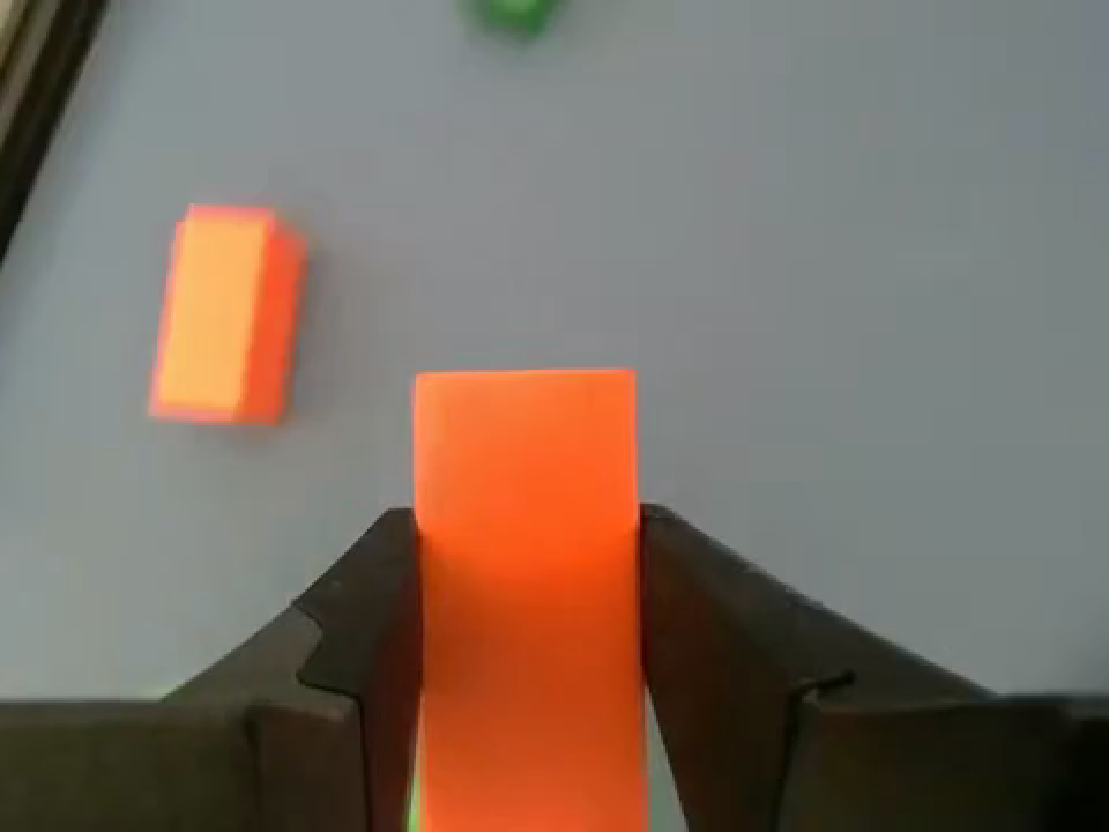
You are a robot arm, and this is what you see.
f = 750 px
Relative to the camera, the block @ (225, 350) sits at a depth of 0.23 m.
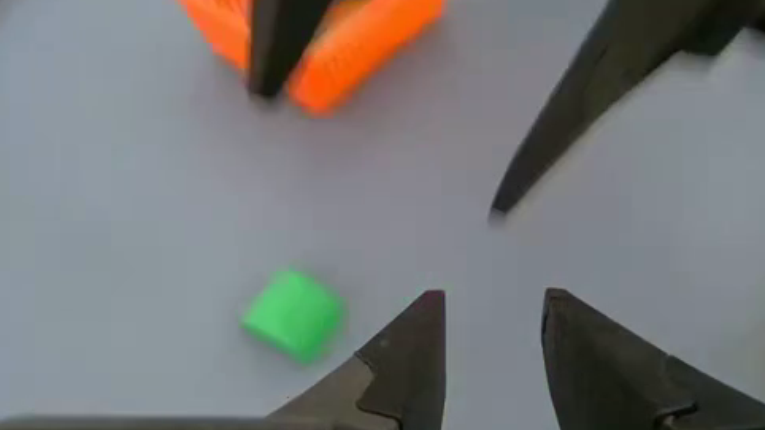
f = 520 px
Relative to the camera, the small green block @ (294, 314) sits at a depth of 0.23 m.
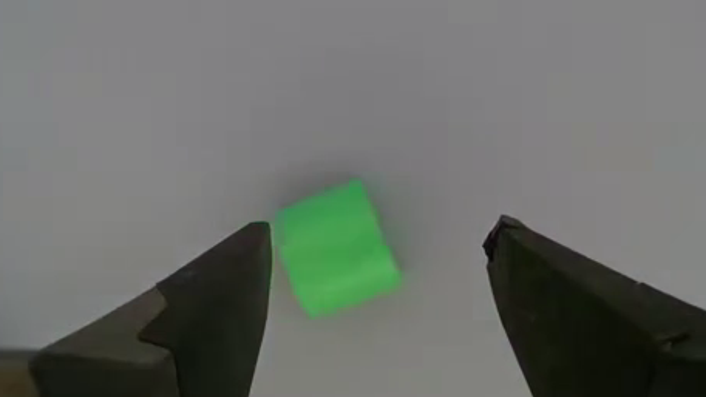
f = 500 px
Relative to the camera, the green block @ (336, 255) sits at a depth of 0.16 m.
